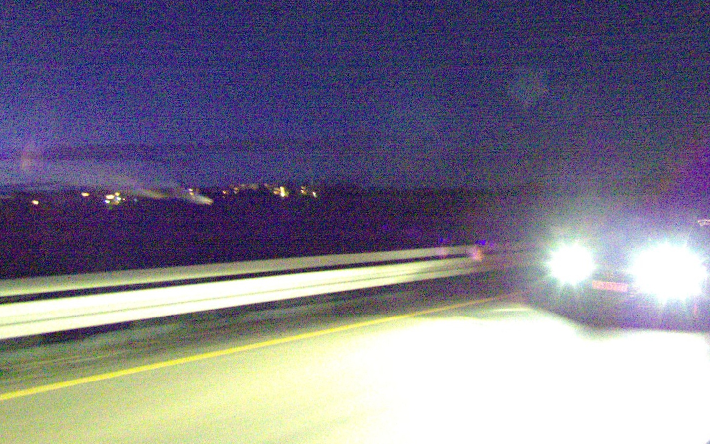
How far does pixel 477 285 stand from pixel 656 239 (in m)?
3.27

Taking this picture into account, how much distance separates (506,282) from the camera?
11.1 m

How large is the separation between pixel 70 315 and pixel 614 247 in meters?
68.3

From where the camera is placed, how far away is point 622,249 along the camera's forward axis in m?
8.13

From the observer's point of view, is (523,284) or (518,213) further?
(518,213)

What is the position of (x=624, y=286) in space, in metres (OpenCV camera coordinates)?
(3.95, 0.91, 7.64)

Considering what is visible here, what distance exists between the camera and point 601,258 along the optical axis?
7966 millimetres

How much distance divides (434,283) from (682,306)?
12.5ft

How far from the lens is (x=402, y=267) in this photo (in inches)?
329

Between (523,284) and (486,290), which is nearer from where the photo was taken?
(486,290)

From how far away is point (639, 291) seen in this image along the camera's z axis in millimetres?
7666

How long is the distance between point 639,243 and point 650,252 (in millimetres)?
734

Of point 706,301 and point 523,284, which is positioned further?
point 523,284

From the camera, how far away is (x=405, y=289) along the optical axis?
9.25m

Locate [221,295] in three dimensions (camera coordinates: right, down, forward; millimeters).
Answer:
(-13193, 7000, 47736)

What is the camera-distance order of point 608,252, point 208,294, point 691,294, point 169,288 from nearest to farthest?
point 169,288
point 691,294
point 608,252
point 208,294

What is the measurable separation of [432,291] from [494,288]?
1357mm

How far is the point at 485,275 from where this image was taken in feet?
36.6

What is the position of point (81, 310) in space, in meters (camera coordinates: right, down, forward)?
(-36.63, 11.34, 63.17)

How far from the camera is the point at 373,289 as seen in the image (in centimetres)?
957

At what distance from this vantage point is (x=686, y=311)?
7.70m

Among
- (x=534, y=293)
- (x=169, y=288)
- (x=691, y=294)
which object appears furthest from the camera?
(x=534, y=293)

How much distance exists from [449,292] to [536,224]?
6174cm
